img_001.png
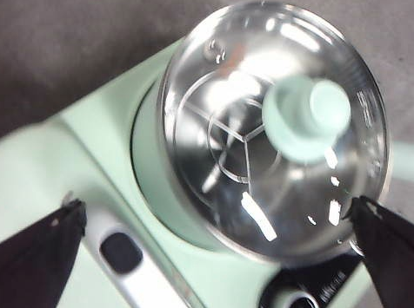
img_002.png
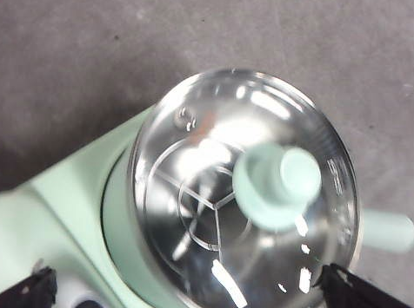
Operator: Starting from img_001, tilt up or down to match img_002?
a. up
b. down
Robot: a
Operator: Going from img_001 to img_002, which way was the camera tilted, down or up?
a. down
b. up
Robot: b
